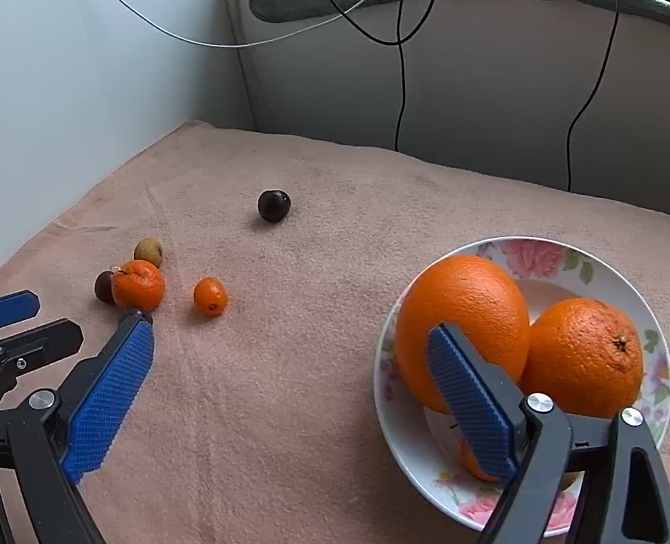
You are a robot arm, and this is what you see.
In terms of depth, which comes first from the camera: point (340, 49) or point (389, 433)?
point (389, 433)
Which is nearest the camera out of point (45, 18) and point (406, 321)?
point (406, 321)
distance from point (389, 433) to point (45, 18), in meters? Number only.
0.451
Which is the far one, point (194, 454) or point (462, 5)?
point (462, 5)
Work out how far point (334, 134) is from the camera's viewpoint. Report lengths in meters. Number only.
0.529
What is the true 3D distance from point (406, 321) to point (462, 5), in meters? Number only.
0.368
